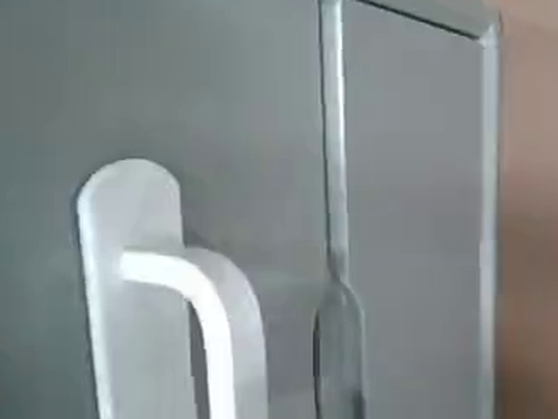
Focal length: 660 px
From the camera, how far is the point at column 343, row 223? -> Around 23.8 cm
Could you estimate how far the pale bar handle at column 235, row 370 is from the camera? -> Around 14.6 cm
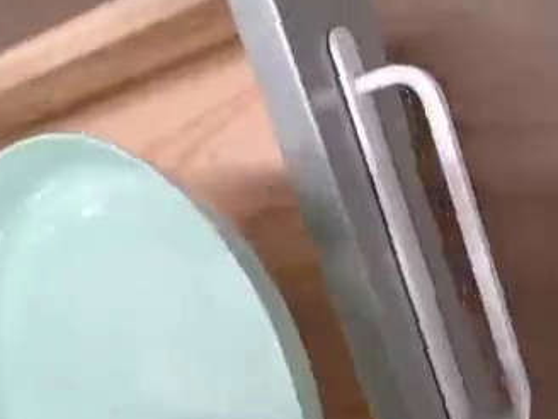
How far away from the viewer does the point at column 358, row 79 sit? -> Around 26.4 cm
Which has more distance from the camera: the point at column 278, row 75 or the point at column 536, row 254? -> The point at column 536, row 254
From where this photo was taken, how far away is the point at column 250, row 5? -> Around 22.6 cm
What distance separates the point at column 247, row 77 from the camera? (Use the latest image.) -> Around 37.3 cm
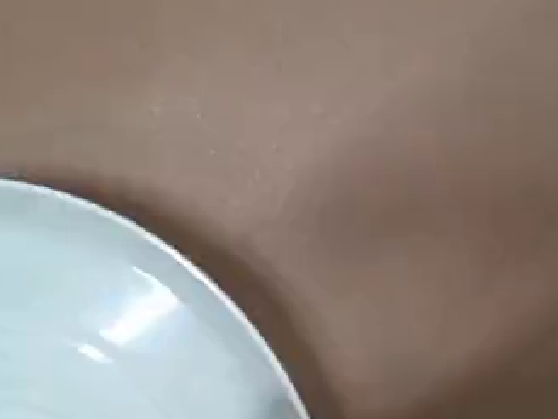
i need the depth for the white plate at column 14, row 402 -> Around 18.7 cm
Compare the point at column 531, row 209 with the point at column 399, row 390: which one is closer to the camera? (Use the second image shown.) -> The point at column 399, row 390
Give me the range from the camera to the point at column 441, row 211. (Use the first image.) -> Around 30.9 cm
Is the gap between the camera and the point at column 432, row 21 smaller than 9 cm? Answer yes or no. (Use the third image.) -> No
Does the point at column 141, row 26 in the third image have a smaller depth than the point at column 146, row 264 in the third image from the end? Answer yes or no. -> No
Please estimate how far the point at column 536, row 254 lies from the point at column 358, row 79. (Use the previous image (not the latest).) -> Around 29.7 cm
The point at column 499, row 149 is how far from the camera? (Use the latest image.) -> Around 16.1 cm
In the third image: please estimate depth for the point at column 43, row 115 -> Around 18.7 cm
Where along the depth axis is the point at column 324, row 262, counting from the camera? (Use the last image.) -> Around 17.0 cm
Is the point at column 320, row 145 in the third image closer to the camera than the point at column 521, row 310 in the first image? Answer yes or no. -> Yes
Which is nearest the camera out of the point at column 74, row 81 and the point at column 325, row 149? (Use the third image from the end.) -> The point at column 74, row 81
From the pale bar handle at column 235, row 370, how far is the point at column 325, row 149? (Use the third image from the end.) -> Around 10.6 cm
